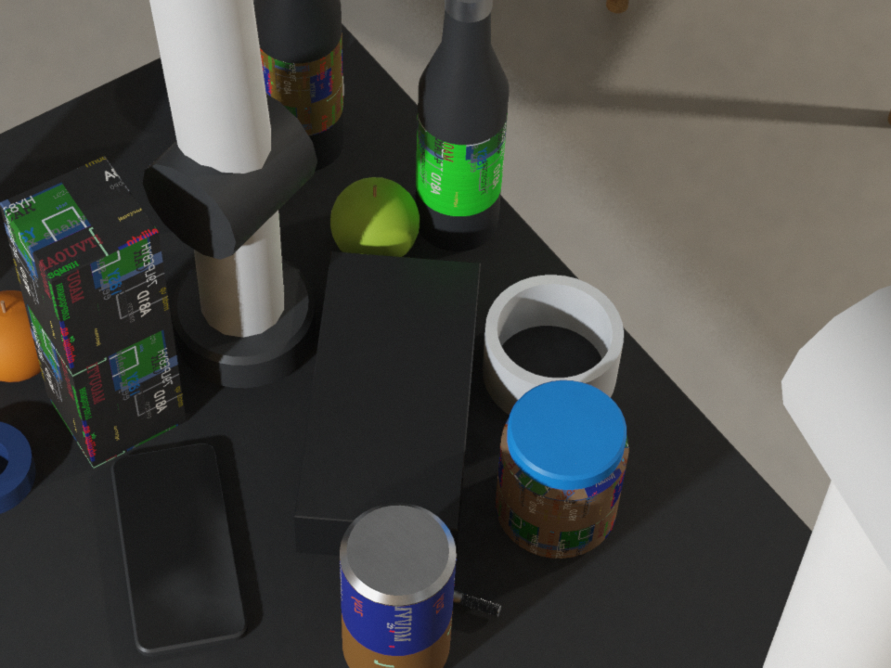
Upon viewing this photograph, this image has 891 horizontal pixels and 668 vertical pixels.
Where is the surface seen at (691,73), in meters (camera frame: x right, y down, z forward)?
(0.302, -0.319, 2.402)

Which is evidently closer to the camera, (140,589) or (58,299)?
(58,299)

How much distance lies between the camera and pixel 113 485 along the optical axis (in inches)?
49.54

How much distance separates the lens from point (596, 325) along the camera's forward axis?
52.05 inches

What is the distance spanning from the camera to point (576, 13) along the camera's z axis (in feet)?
8.057

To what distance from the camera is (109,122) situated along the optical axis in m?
1.445

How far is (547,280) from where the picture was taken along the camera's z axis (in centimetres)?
131.2

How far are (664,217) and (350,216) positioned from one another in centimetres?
98.9

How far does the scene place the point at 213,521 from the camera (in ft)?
4.080

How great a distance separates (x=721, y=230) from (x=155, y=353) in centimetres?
116.6

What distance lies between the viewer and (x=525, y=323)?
52.82 inches

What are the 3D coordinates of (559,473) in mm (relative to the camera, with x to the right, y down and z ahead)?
(68, 83, 1166)

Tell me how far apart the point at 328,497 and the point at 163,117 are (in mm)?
378

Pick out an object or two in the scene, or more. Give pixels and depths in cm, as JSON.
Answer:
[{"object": "bottle", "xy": [461, 132], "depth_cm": 128.0}, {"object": "box", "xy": [388, 393], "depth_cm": 125.8}]

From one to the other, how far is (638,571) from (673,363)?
92.8cm

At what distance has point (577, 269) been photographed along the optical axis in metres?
2.224

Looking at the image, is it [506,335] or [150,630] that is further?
[506,335]
